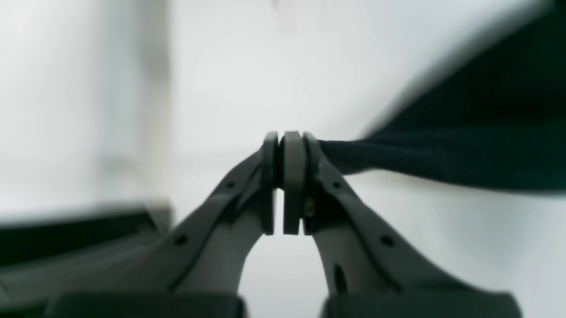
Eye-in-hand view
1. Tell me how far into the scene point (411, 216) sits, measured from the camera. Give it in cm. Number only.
24.4
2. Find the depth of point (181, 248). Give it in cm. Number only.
6.0
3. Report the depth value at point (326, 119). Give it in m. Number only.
0.283
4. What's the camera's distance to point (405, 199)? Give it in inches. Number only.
9.7
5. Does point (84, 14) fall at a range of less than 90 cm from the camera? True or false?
True.
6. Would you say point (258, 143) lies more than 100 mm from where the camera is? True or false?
True.
